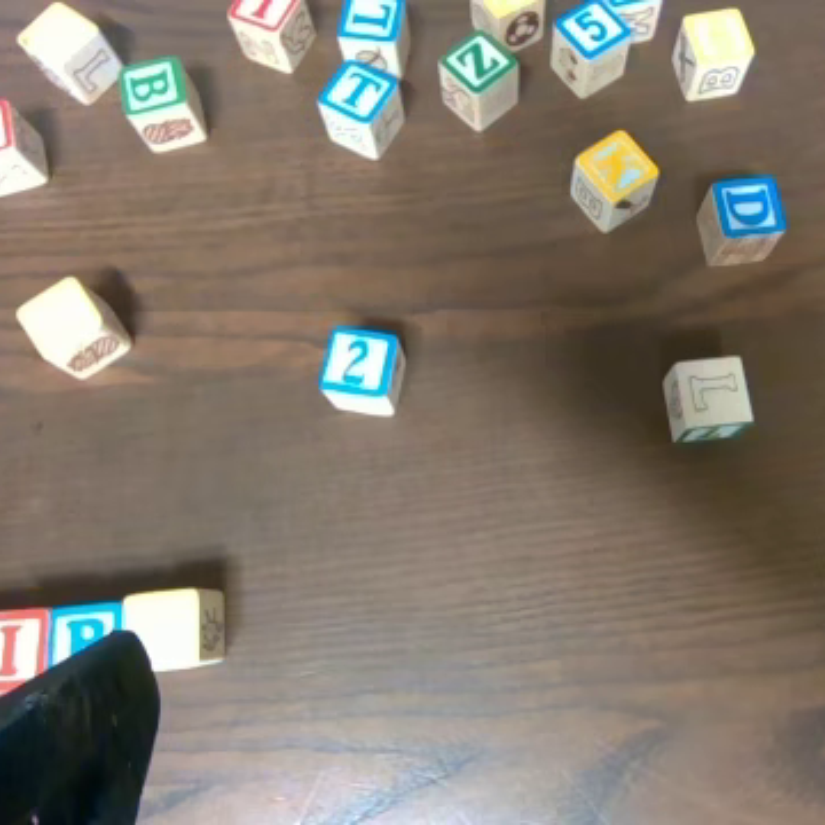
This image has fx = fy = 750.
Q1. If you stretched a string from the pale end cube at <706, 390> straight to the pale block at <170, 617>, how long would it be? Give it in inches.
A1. 9.5 in

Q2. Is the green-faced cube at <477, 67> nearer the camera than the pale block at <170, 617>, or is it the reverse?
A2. The pale block

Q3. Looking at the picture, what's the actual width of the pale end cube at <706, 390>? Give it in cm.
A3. 3.4 cm

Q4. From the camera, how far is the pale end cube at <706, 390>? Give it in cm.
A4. 32.3 cm

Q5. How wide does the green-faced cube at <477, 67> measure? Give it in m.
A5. 0.040 m

